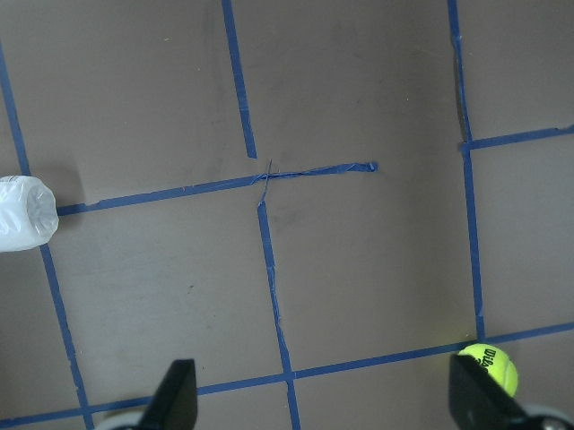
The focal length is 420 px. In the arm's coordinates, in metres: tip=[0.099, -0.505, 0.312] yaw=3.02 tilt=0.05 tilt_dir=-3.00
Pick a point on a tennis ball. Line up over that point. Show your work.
Tennis ball: at (493, 358)
Spot straight below the gripper: (287, 242)
Error right in the picture ≈ 0.219 m
Error up in the picture ≈ -0.130 m
Picture right, in the arm's axes = (cos(yaw), sin(yaw)) = (cos(3.02), sin(3.02)) = (-0.993, 0.121)
Picture up, in the arm's axes = (-sin(yaw), cos(yaw)) = (-0.121, -0.993)
Move = error right · picture right + error up · picture up = 0.219 · (-0.993, 0.121) + (-0.130) · (-0.121, -0.993) = (-0.202, 0.156) m
New position = tip + move = (0.099, -0.505) + (-0.202, 0.156) = (-0.103, -0.349) m
Length of the move = √((-0.202)² + 0.156²) = 0.255 m
Lined up before moving (within 0.02 m)? 0.255 ≥ 0.02, so no
